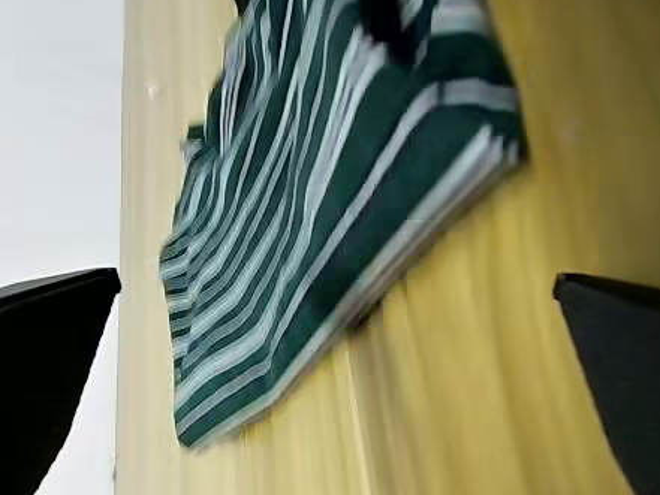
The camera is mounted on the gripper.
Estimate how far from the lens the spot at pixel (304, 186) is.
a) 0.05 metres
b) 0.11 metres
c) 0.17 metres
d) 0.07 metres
c)
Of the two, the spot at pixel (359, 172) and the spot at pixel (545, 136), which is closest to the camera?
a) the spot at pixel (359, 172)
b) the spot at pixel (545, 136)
b)
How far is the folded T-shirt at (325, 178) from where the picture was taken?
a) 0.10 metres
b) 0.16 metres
b)
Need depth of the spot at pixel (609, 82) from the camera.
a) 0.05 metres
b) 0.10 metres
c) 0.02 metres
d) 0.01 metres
b)
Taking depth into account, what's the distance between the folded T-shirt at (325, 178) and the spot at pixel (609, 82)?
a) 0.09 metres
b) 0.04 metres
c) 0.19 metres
a)
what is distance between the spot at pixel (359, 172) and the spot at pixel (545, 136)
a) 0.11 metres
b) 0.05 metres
b)
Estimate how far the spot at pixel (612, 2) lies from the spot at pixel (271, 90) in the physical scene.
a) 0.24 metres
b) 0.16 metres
b)
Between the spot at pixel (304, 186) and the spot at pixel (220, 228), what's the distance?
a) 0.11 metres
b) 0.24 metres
a)
